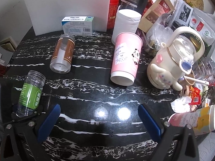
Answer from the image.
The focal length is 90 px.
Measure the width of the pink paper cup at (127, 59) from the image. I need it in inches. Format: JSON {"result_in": 2.7}
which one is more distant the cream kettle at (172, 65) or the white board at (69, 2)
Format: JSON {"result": "white board"}
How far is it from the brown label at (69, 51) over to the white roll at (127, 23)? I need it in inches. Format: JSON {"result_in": 7.3}
